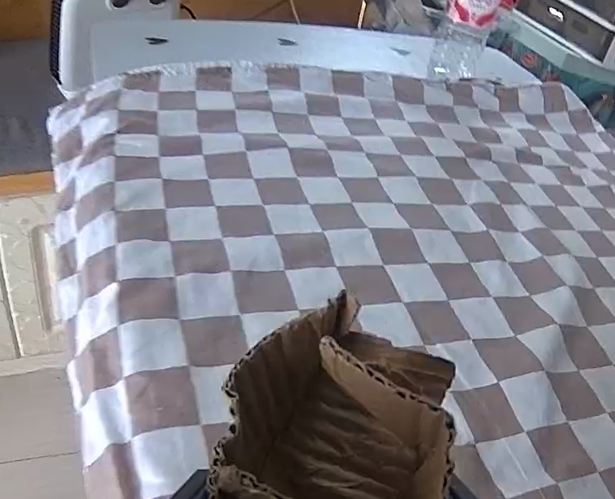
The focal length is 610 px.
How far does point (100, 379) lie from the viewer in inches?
12.67

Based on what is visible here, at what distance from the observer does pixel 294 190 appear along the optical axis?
1.635 feet

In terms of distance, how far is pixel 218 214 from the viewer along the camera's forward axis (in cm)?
45.1

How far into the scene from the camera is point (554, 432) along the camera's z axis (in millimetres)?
338

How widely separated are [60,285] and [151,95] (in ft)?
0.804

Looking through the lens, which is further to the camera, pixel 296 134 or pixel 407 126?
pixel 407 126

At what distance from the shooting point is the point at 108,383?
1.043 ft

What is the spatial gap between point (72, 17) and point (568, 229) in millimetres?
828

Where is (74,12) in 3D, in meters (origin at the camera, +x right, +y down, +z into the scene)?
(-0.385, -0.408, 0.912)

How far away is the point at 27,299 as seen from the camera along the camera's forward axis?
3.416 ft

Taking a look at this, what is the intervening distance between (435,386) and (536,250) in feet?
1.210

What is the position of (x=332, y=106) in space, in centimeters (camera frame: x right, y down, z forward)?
(2.6, -15.2, 63.1)

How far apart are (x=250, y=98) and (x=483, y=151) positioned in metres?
0.250

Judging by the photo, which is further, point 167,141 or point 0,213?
point 0,213

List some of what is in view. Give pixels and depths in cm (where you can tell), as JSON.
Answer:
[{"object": "checkered table", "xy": [408, 205], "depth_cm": 51.2}, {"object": "white heater", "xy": [112, 15]}]

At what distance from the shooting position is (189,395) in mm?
313

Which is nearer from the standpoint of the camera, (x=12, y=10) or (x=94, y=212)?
(x=94, y=212)

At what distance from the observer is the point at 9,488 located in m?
0.954
